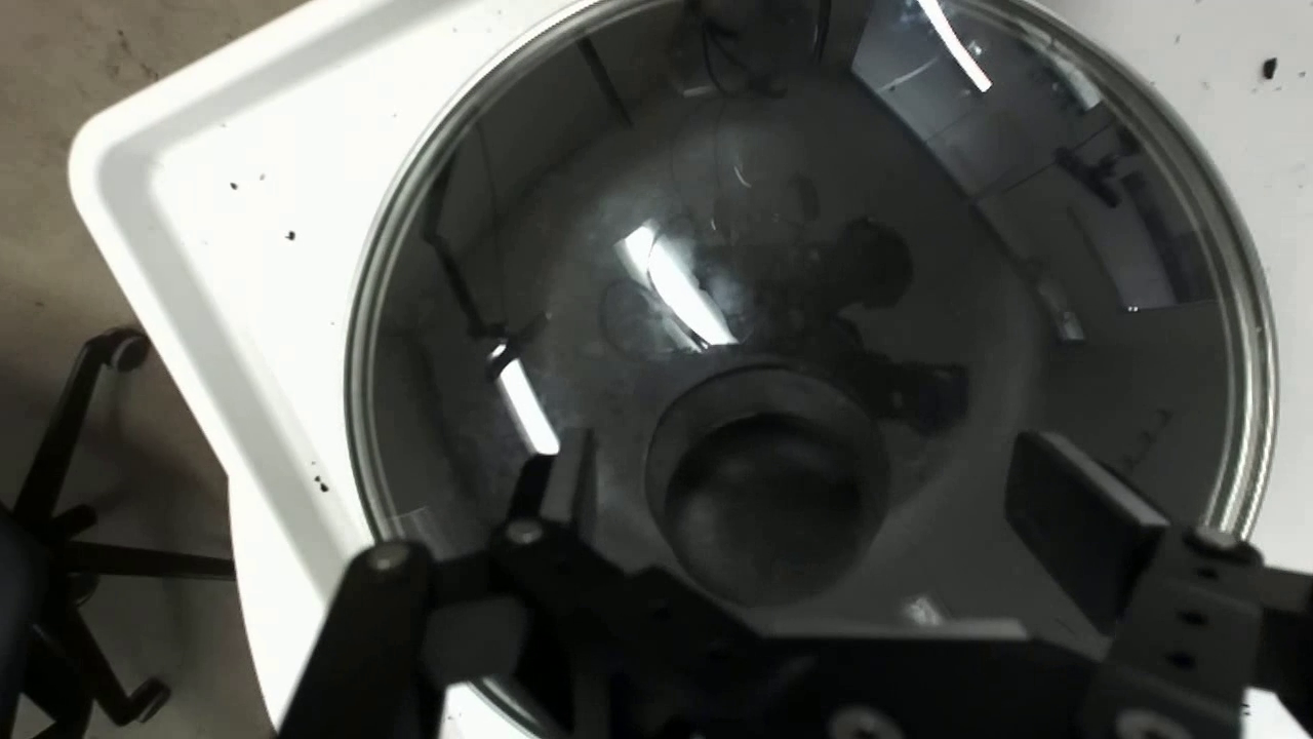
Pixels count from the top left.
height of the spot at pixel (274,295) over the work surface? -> 0.0 inches.
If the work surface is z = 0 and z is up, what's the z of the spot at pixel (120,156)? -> 0.6 inches.
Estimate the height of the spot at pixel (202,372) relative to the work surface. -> 0.6 inches.
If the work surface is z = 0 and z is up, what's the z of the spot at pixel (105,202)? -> 0.8 inches.
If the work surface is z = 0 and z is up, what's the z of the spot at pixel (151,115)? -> 0.7 inches.
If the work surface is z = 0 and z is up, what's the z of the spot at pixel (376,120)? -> 0.0 inches.
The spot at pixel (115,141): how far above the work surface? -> 0.7 inches.
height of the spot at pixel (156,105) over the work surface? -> 0.7 inches.
